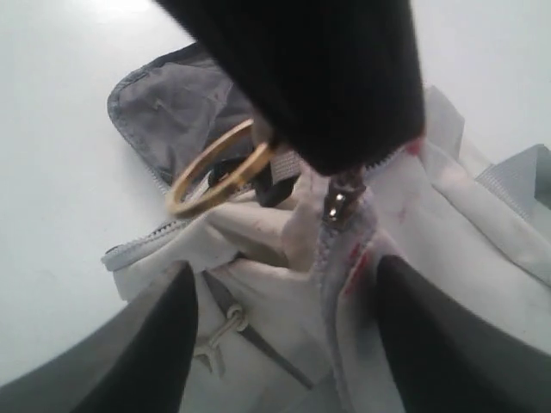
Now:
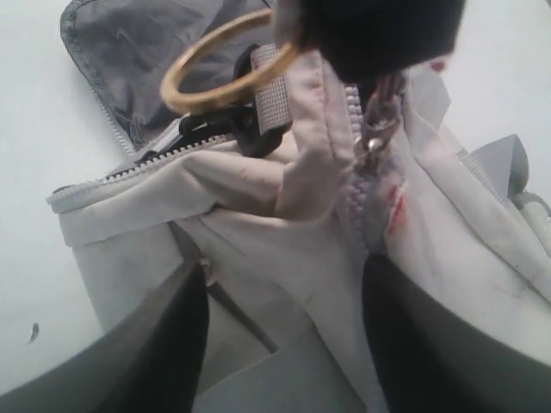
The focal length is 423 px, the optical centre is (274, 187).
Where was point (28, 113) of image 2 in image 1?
[88, 182]
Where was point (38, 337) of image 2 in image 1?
hidden
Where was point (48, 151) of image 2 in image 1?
[106, 212]
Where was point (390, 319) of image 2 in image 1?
on the gripper
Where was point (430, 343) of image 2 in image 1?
on the gripper
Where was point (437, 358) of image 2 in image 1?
on the gripper
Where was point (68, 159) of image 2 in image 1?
[123, 217]
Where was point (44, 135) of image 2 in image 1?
[102, 199]
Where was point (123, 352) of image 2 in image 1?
on the gripper
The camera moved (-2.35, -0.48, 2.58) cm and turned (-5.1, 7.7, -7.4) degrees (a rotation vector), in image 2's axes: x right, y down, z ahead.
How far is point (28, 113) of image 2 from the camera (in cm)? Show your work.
Same point in image 1: (88, 182)
Lens distortion: small
Corrected for the turn = (88, 182) rotated by (5.1, -7.7, 7.4) degrees = (19, 113)
Shift in x = 19 - 28 = -9 px, too small to triangulate
Estimated depth ≈ 31.5 cm
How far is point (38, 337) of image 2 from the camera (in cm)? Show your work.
Same point in image 1: hidden, so can't triangulate
Estimated depth ≈ 26.7 cm
